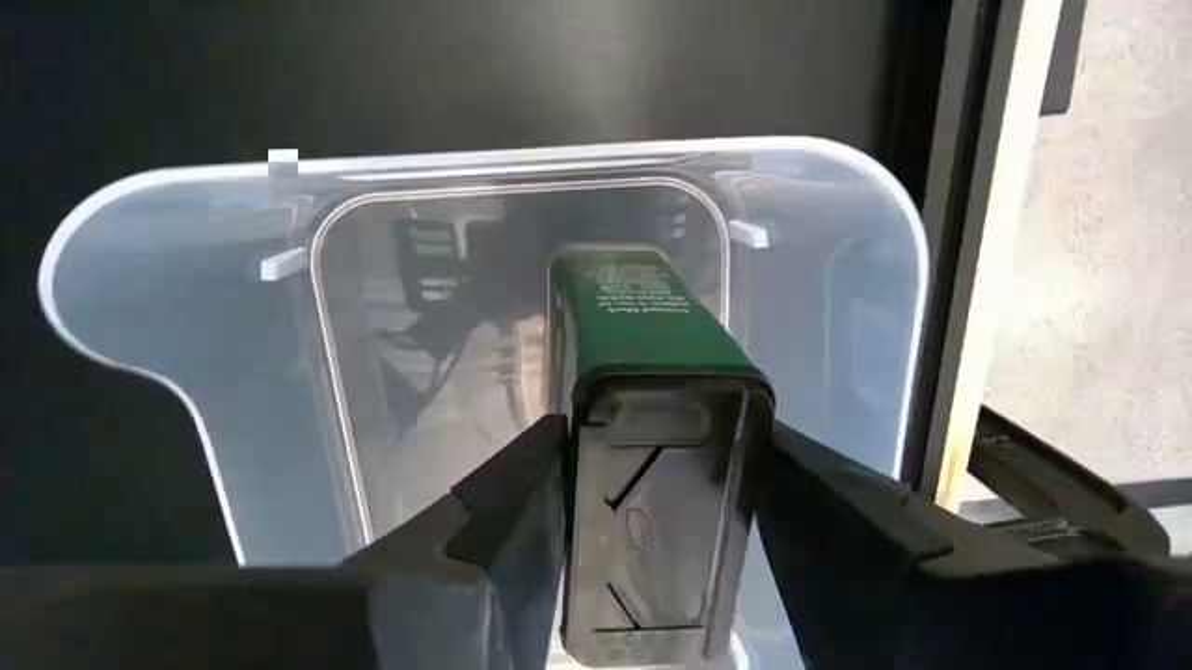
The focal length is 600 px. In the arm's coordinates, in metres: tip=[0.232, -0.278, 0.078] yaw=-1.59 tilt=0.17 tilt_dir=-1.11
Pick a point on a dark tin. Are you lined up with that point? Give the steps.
Dark tin: pixel (652, 438)
Spot straight below the gripper: (660, 439)
Offset right in the image: about -0.005 m
Offset up in the image: about 0.008 m
Image right, in the arm's axes = (cos(yaw), sin(yaw)) = (cos(-1.59), sin(-1.59)) = (-0.019, -1.000)
Image up, in the arm's axes = (-sin(yaw), cos(yaw)) = (1.000, -0.019)
Move = offset right * image right + offset up * image up = -0.005 * (-0.019, -1.000) + 0.008 * (1.000, -0.019) = (0.008, 0.005) m
Target = tip + move = (0.232, -0.278) + (0.008, 0.005) = (0.240, -0.273) m
Distance to move = sqrt(0.008^2 + 0.005^2) = 0.009 m
Lined up (within 0.02 m)? 0.009 < 0.02, so yes
